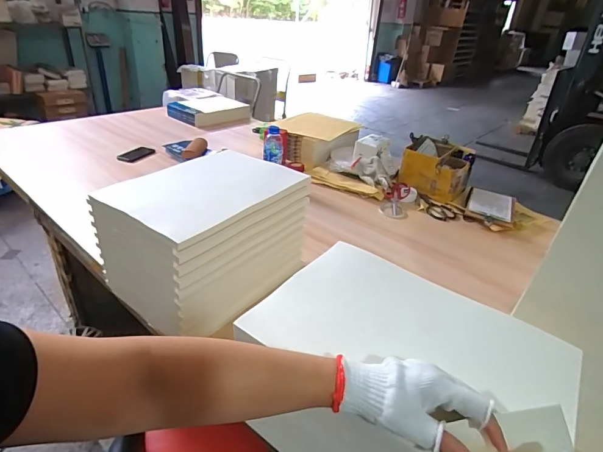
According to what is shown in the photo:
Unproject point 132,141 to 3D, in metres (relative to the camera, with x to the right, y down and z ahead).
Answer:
(-0.743, -0.370, 1.619)

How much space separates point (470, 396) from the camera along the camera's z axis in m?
0.336

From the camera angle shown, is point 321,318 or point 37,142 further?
point 37,142

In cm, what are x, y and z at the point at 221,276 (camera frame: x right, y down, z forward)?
(-15.2, 9.7, 70.2)

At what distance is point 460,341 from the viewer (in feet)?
1.652

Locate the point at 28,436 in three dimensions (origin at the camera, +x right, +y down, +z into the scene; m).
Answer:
(-0.196, 0.151, 0.266)

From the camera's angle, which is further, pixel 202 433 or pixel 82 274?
pixel 82 274

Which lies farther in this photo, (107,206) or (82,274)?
(82,274)

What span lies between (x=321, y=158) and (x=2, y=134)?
1342 millimetres

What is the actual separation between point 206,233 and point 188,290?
0.109 meters

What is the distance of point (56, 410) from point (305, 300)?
325 mm

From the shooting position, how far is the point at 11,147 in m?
1.472

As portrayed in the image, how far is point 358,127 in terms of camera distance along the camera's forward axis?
62.66 inches

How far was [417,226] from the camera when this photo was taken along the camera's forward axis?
3.814 feet

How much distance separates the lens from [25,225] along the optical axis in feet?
7.804

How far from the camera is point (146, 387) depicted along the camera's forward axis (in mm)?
322

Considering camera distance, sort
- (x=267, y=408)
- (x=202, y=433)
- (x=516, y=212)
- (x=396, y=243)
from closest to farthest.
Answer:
1. (x=267, y=408)
2. (x=202, y=433)
3. (x=396, y=243)
4. (x=516, y=212)

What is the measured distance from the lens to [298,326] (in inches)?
20.05

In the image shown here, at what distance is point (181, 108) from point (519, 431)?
190.9 centimetres

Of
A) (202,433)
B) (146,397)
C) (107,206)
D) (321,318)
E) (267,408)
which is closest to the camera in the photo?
(146,397)

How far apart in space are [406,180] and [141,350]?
1194 mm

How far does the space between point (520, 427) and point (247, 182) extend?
606 mm

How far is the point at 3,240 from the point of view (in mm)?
2200
